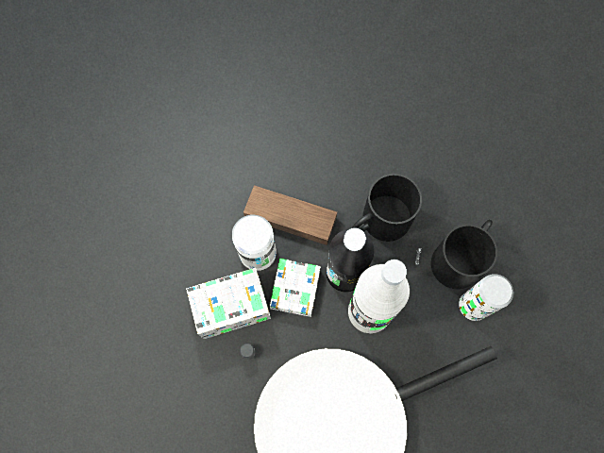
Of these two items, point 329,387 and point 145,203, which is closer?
point 329,387

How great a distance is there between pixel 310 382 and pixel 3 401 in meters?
0.515

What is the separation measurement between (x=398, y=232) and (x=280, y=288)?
0.225 metres

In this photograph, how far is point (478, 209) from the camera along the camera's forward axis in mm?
1094

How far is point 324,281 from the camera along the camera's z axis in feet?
3.459

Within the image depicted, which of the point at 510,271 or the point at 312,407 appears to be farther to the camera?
the point at 510,271

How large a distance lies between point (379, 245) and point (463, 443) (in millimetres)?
357

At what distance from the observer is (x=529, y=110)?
3.790 feet

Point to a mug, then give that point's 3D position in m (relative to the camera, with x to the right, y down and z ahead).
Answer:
(391, 206), at (0.164, -0.037, 1.093)

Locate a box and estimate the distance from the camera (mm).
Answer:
(227, 303), 977 mm

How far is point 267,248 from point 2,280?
1.612 ft

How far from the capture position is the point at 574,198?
1099mm

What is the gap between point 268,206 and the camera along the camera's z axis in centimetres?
106.4

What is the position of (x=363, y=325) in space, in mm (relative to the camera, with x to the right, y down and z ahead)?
(100, 160, 963)

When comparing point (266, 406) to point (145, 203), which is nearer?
point (266, 406)

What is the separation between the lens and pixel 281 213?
105.9 cm

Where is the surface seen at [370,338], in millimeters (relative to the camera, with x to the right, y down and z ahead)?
(118, 192, 1024)

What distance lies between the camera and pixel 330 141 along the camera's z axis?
113.8cm

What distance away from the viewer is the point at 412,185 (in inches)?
39.64
